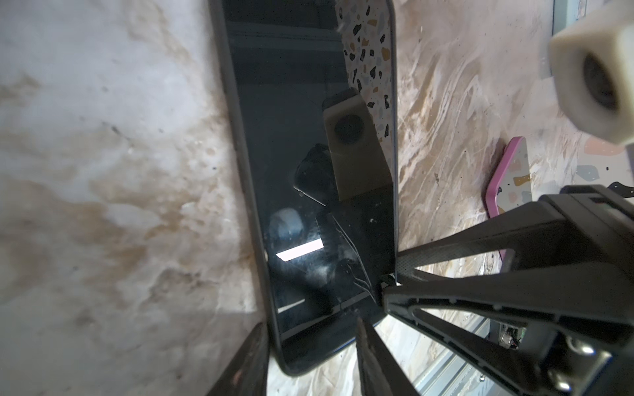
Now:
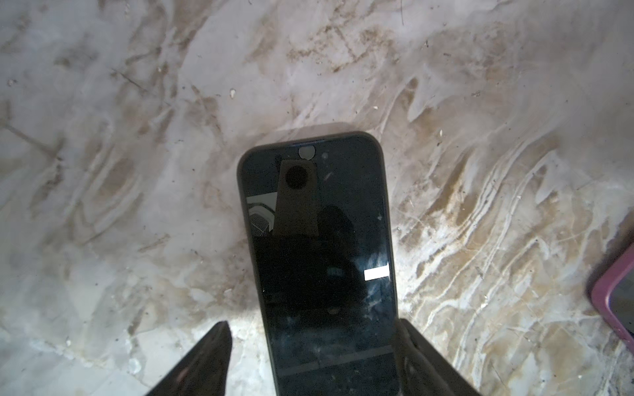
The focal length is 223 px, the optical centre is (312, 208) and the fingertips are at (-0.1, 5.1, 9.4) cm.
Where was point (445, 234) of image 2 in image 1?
[419, 139]
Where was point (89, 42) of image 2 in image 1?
out of view
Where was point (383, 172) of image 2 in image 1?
[395, 49]
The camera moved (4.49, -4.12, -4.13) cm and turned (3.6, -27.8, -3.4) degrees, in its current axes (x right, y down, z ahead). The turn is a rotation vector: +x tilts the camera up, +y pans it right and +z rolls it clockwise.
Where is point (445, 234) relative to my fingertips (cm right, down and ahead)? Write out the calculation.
In image 1: (419, 139)
Lens distortion: small
Corrected for the turn = (419, 139) rotated by (-3.6, 27.8, 3.4) degrees = (614, 137)
Shift in x = 614 - 445 = 169 px
Pixels from centre = 614 - 312 = 302 px
Depth = (focal length · move right - pixels from centre · move ahead) / shift = (223 · 4.49 - 302 · (-4.13)) / 169 = (1001.27 - (-1247.26)) / 169 = 2248.53 / 169 = 13.3 cm
Right of the camera = (x - centre x) · depth / focal length = (445 - 312) · 13.3 / 223 = 7.9 cm
Down from the camera = (y - centre y) · depth / focal length = (234 - 208) · 13.3 / 223 = 1.6 cm
From the fingertips = (right, down, depth) - fingertips = (7.9, 1.6, 13.3) - (-0.1, 5.1, 9.4) = (8.0, -3.5, 3.9) cm
Between the fingers? no
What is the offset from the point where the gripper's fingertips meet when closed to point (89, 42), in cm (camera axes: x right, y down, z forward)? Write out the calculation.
In image 1: out of view, so can't triangulate
Depth by eye ≈ 10.8 cm
Right of the camera ≈ -10.8 cm
Down from the camera ≈ -7.5 cm
From the fingertips = (right, down, depth) - fingertips = (-10.8, -7.5, 10.8) - (-0.1, 5.1, 9.4) = (-10.7, -12.6, 1.4) cm
Between the fingers? no
